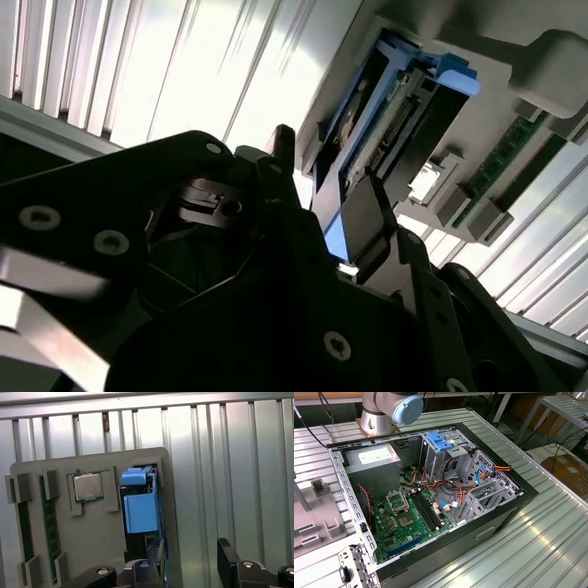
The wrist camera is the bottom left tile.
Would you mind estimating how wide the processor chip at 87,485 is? 33 millimetres
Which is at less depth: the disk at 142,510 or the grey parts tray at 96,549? The disk
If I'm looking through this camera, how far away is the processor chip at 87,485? 299 millimetres
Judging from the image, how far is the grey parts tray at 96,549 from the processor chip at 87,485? 87 millimetres
